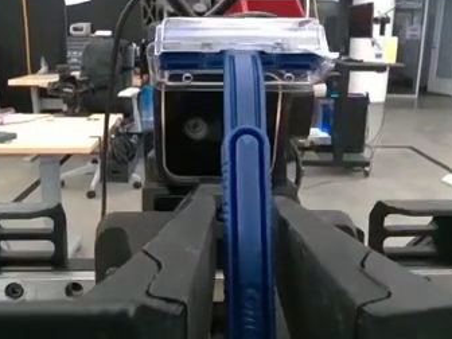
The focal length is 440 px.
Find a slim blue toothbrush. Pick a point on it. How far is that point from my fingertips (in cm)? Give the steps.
Where the fingertips would meet: pixel (245, 220), depth ≈ 11.0 cm
Slim blue toothbrush: pixel (245, 168), depth ≈ 9.8 cm
Forward = object depth - fingertip depth = 9.8 - 11.0 = -1.2 cm
Right of the fingertips ≈ -0.1 cm
Down from the fingertips ≈ -1.4 cm
Distance = √(forward² + right² + down²) = √((-1.2)² + (-0.1)² + (-1.4)²) = 1.8 cm
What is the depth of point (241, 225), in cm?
9.4
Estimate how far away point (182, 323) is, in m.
0.060
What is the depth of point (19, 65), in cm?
425.2
